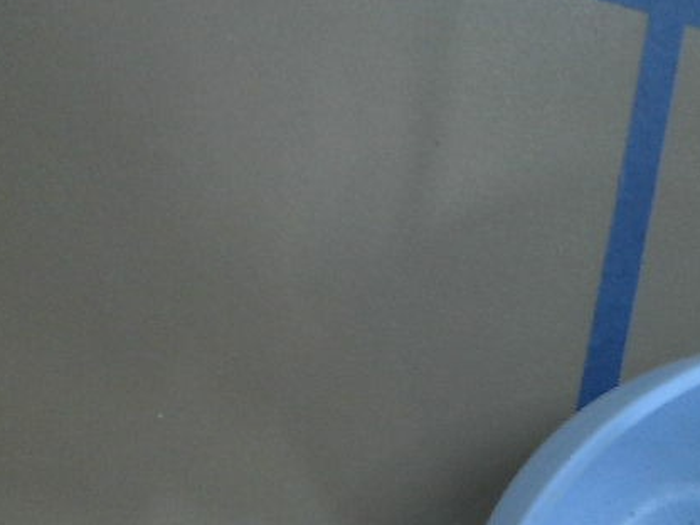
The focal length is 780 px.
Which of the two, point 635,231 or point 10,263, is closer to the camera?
point 10,263

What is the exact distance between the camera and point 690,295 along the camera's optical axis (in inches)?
7.57

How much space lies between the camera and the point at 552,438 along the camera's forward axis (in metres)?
0.185

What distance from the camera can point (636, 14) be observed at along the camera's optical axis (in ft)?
0.615

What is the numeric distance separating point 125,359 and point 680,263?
0.134m

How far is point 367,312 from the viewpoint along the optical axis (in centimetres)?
18.0

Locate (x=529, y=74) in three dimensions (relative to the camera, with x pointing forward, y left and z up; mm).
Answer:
(184, -43, 45)

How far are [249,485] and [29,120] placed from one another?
9.2cm

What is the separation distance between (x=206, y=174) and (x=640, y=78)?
10.7 centimetres

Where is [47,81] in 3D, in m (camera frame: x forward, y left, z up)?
(0.168, 0.064, 0.038)

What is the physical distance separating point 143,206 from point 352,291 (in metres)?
0.050

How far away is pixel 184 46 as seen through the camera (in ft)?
0.565

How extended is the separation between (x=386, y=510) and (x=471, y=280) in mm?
58

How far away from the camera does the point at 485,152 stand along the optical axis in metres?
0.183

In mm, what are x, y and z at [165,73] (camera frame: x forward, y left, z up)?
(172, 40, 41)

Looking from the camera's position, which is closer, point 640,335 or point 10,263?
point 10,263

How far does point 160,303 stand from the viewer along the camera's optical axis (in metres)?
0.173

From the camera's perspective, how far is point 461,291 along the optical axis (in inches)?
7.22

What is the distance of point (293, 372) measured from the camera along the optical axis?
0.178m
